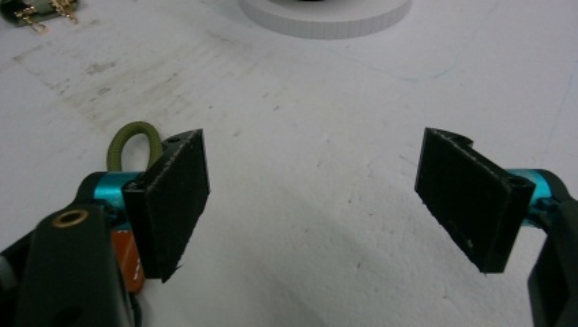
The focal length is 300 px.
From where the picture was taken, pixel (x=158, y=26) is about 26.2 centimetres away.
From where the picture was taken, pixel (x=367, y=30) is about 24.2 centimetres away.
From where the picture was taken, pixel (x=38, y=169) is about 17.1 centimetres away.
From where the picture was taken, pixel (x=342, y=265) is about 13.3 centimetres away.
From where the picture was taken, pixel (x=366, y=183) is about 15.8 centimetres away.
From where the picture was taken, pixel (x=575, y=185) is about 15.3 centimetres away.
